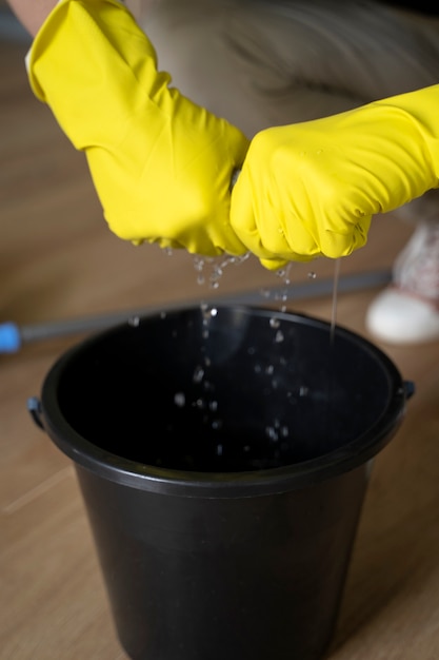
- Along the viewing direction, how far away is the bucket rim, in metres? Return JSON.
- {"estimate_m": 1.02}
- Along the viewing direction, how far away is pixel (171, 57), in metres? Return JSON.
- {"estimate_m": 1.53}
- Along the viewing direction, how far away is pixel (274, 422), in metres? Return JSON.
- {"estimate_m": 1.32}
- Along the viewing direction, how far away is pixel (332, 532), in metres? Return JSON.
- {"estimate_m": 1.12}
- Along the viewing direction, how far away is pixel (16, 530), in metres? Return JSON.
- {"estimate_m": 1.35}
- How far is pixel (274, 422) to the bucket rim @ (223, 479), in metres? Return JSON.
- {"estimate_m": 0.30}
